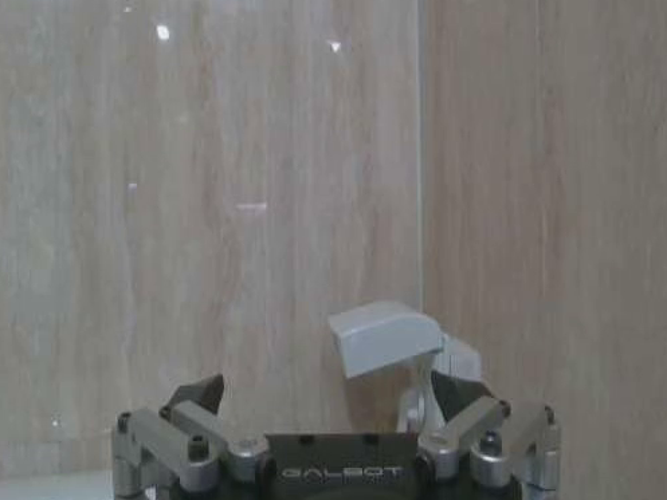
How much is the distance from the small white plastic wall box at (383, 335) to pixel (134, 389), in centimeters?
28.1 centimeters
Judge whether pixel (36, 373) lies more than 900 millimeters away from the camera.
nope
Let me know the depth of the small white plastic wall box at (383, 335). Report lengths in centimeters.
43.4 centimeters
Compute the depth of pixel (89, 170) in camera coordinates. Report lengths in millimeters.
492 millimeters
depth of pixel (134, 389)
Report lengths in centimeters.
47.7 centimeters
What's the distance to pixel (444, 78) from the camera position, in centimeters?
57.0 centimeters
